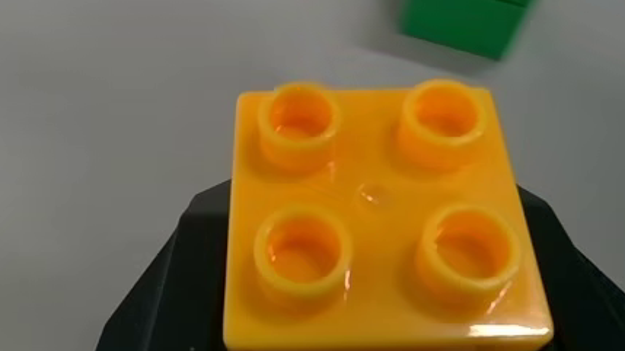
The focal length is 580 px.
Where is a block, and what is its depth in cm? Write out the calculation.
Position in the image: (386, 297)
Endpoints: (227, 252), (532, 246)
Size in pixels = √((532 - 227)² + (252 - 246)²) = 305 px
Real size ≈ 3.5 cm
Depth = focal length · real size / size in pixels = 580 · 3.5 / 305 = 6.7 cm
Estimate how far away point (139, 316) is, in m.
0.07
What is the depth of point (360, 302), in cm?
6.2
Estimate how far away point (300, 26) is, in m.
0.16
